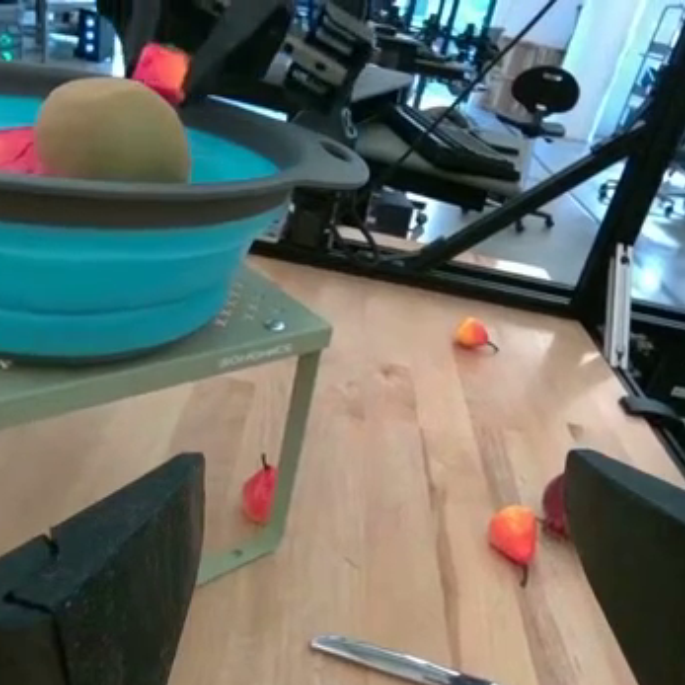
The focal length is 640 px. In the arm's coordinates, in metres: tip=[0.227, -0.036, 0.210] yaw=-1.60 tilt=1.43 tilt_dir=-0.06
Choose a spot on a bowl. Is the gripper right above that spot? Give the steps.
Bowl: pixel (26, 265)
Where the gripper would land: below the image
Gap right in the image: about -0.098 m
Gap up in the image: about 0.093 m
Image right, in the arm's axes = (cos(yaw), sin(yaw)) = (cos(-1.60), sin(-1.60)) = (-0.029, -1.000)
Image up, in the arm's axes = (-sin(yaw), cos(yaw)) = (1.000, -0.029)
Move = gap right * image right + gap up * image up = -0.098 * (-0.029, -1.000) + 0.093 * (1.000, -0.029) = (0.096, 0.095) m
Target = tip + move = (0.227, -0.036) + (0.096, 0.095) = (0.323, 0.059) m
Length of the move = sqrt(0.096^2 + 0.095^2) = 0.135 m
Lined up (within 0.02 m)? 0.135 >= 0.02, so no
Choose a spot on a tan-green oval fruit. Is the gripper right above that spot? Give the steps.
Tan-green oval fruit: pixel (109, 129)
Where the gripper would land: below the image
Gap right in the image: about -0.089 m
Gap up in the image: about 0.139 m
Image right, in the arm's axes = (cos(yaw), sin(yaw)) = (cos(-1.60), sin(-1.60)) = (-0.029, -1.000)
Image up, in the arm's axes = (-sin(yaw), cos(yaw)) = (1.000, -0.029)
Move = gap right * image right + gap up * image up = -0.089 * (-0.029, -1.000) + 0.139 * (1.000, -0.029) = (0.142, 0.085) m
Target = tip + move = (0.227, -0.036) + (0.142, 0.085) = (0.369, 0.049) m
Length of the move = sqrt(0.142^2 + 0.085^2) = 0.165 m
Lined up (within 0.02 m)? 0.165 >= 0.02, so no
